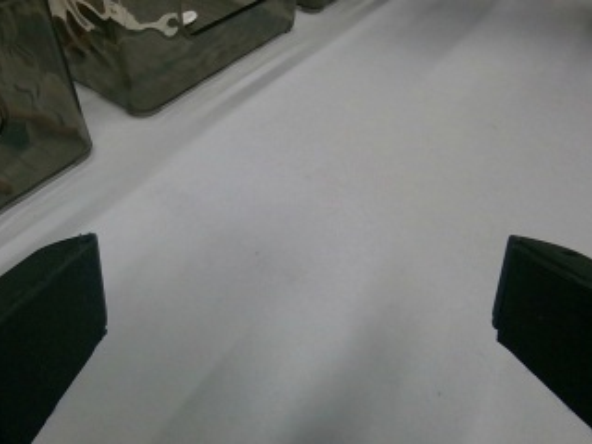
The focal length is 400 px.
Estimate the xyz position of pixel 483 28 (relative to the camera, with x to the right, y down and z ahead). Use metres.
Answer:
(0.147, -0.152, 0.328)

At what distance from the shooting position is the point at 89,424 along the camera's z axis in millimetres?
116

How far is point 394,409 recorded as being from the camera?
0.133m

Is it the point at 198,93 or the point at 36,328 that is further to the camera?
the point at 198,93

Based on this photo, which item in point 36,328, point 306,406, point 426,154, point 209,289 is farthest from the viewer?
point 426,154

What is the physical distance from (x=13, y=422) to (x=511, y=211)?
207 millimetres

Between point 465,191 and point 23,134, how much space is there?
0.200 metres

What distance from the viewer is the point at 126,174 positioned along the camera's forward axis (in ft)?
0.599

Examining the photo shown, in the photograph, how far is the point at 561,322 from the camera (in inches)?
2.94

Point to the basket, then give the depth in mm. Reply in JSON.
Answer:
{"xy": [10, 167], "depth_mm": 153}

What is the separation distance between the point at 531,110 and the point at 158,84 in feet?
0.736

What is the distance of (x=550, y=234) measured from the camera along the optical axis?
0.635ft

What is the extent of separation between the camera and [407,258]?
0.174 m

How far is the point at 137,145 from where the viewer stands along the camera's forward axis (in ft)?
0.643

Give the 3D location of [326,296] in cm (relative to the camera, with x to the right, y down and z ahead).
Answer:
(1.1, 2.9, 15.6)

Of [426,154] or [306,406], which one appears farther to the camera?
[426,154]

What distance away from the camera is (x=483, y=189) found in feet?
0.681
